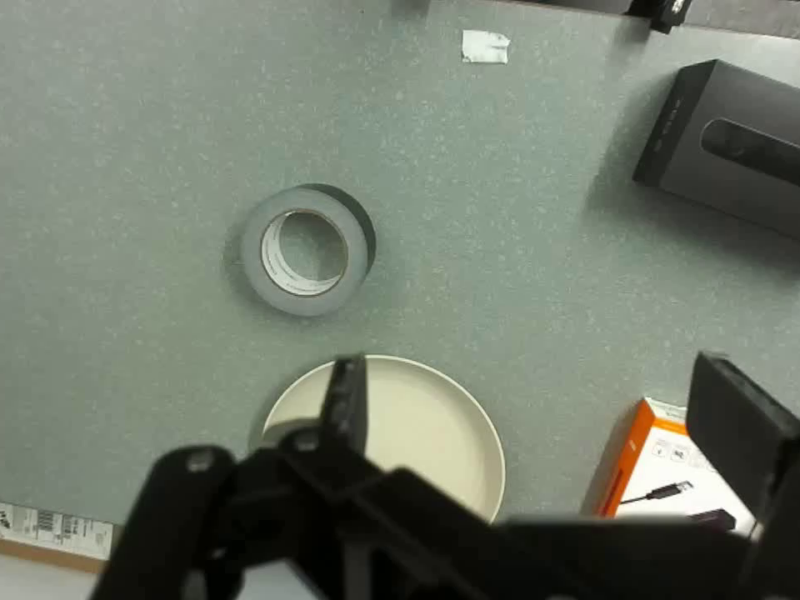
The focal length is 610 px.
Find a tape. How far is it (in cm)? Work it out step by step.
Location: (307, 297)
Edges: (271, 304), (342, 190)
Apparent size = sqrt((342 - 271)^2 + (304 - 190)^2) = 134 px
Real size ≈ 12.6 cm
Distance = focal length * real size / apparent size = 610 * 12.6 / 134 = 57.4 cm
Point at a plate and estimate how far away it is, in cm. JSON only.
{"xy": [432, 434], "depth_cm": 63.6}
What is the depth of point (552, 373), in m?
0.608
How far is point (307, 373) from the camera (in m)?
0.615
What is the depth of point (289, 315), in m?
0.623
